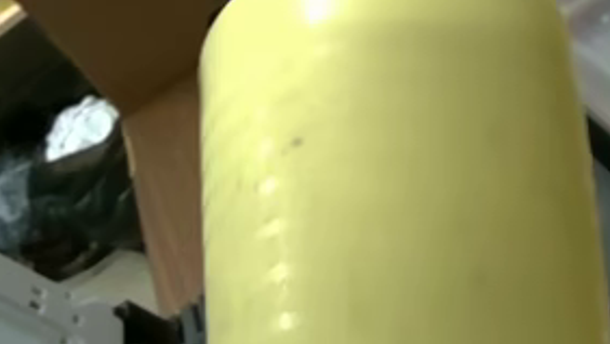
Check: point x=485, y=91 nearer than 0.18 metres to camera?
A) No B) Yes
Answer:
B) Yes
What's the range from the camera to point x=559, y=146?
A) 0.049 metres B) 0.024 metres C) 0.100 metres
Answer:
C) 0.100 metres
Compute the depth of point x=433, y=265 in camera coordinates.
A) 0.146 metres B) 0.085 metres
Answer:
B) 0.085 metres
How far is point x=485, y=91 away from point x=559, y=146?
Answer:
0.015 metres
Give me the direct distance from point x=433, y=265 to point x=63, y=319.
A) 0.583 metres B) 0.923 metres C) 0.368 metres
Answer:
C) 0.368 metres
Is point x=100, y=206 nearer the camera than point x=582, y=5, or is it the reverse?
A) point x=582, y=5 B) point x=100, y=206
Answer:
A) point x=582, y=5
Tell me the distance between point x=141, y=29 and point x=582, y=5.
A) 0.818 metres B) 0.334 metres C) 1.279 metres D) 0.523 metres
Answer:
D) 0.523 metres
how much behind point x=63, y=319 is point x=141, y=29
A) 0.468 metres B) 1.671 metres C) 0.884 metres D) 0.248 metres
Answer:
A) 0.468 metres
